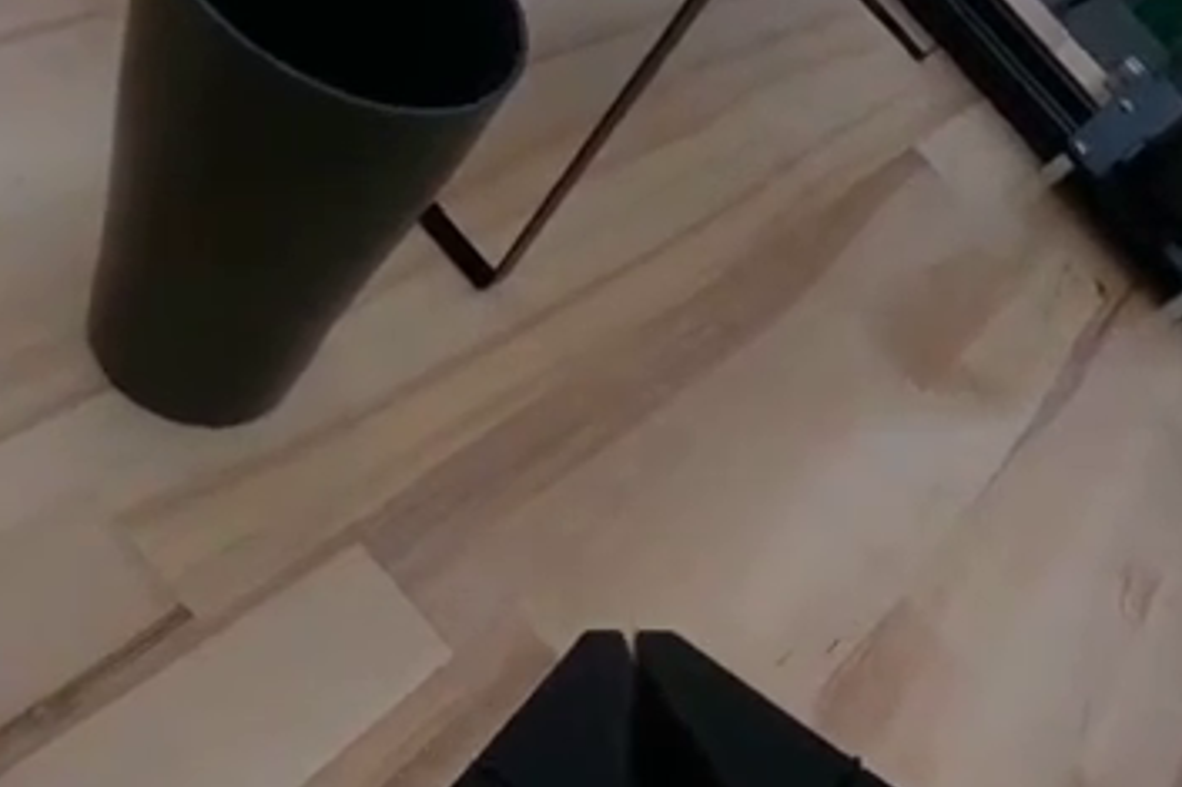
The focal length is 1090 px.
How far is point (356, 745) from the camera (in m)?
0.270
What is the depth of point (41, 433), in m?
0.268
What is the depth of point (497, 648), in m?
0.303
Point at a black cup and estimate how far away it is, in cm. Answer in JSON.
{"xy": [326, 21], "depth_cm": 24.8}
